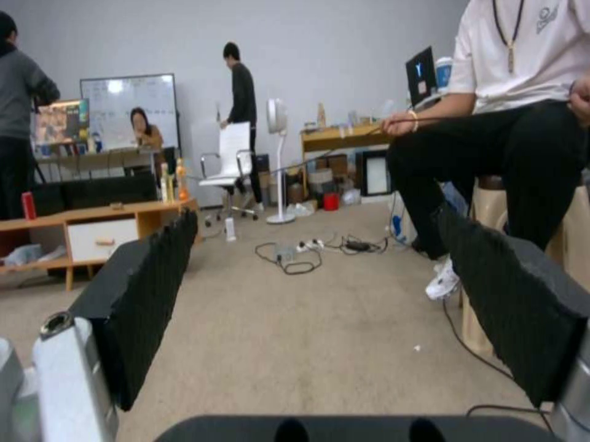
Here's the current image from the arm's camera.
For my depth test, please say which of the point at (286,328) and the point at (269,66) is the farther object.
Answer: The point at (269,66)
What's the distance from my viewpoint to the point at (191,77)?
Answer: 4.64m
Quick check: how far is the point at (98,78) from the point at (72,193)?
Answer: 3.16m
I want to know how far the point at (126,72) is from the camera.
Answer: 4.61m
